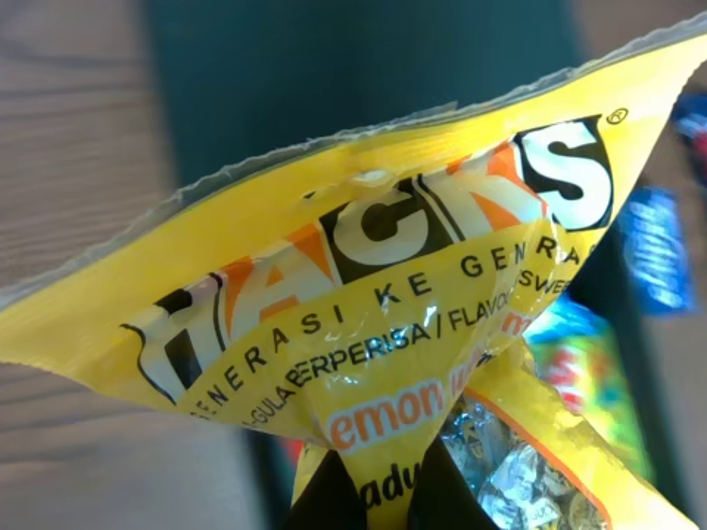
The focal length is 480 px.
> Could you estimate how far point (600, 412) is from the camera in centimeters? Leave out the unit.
25.1
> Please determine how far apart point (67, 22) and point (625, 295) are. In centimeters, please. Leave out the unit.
36.3
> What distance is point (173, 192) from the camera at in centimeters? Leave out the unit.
28.9
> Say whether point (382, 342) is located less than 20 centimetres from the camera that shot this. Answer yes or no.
Yes
